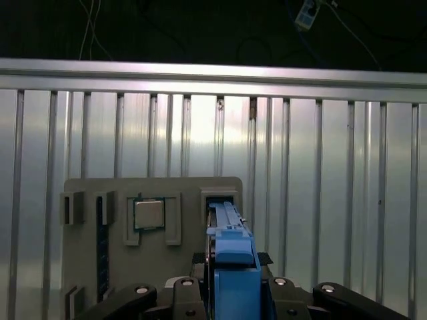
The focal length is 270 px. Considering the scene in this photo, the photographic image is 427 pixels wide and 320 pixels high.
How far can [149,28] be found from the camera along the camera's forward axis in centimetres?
114.4

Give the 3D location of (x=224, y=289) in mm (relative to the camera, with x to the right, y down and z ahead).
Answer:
(6, 58, 121)

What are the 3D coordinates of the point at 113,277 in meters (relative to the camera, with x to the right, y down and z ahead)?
(-0.113, 0.132, 0.304)

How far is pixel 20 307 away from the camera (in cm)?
31.1

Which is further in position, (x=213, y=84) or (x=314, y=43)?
(x=314, y=43)

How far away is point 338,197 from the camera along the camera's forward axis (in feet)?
1.05

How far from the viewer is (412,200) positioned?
0.32 m

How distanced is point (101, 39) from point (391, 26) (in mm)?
1292

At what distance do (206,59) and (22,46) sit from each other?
2.668 feet

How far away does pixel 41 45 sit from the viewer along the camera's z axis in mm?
1148

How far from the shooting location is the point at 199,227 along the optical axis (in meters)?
0.31

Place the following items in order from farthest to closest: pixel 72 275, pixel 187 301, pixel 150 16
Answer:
pixel 150 16 → pixel 72 275 → pixel 187 301

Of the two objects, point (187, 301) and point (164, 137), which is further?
point (164, 137)

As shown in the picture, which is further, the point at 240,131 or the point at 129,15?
the point at 129,15

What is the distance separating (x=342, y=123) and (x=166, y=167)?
22.2 cm

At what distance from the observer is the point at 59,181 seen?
1.033ft

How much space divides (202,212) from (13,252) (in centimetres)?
23.5

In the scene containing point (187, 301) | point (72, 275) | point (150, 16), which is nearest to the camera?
point (187, 301)

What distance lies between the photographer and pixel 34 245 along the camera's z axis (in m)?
0.31

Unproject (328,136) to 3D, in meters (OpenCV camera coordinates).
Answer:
(0.143, -0.033, 0.322)

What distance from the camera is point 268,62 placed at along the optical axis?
45.25 inches

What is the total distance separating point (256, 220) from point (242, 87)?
0.531ft

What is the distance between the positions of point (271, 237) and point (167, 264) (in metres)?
0.13
